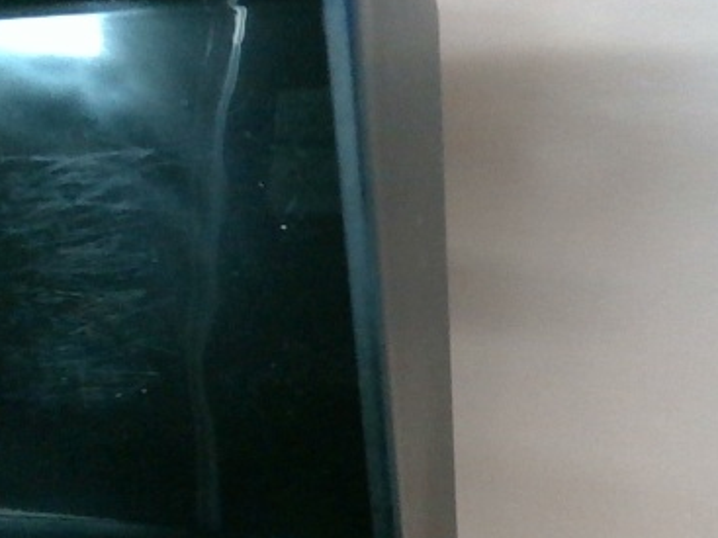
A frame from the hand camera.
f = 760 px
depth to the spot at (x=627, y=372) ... 34.1 cm
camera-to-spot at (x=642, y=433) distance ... 34.6 cm
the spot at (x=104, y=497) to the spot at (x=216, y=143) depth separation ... 4.5 cm
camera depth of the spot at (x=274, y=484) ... 26.3 cm
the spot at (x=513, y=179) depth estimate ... 33.7 cm
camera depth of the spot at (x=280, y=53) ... 22.6 cm
